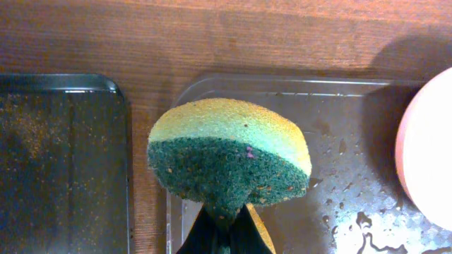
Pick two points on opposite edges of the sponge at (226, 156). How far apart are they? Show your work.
Real span ~ 5.3 cm
Edges: (161, 184), (297, 127)
Apparent span = sqrt((297 - 161)**2 + (184 - 127)**2) = 147 px
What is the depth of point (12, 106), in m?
0.208
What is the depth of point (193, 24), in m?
0.231
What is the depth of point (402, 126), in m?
0.229
